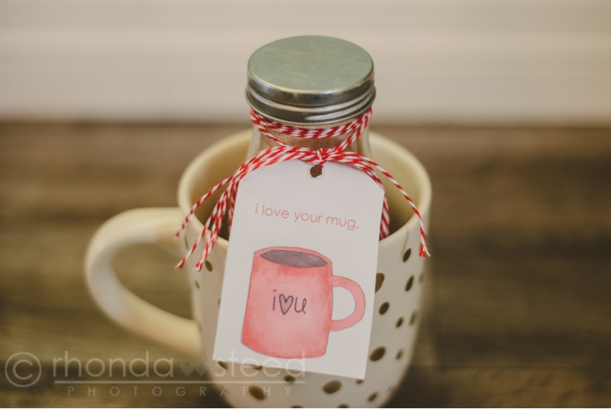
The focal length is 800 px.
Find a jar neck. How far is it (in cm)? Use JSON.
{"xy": [311, 143], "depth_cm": 28.3}
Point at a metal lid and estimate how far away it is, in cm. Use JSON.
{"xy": [310, 80], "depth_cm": 26.8}
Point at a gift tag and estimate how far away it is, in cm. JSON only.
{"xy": [301, 270], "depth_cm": 27.4}
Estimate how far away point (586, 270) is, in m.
0.398
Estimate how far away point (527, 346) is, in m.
0.366
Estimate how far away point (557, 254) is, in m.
0.408
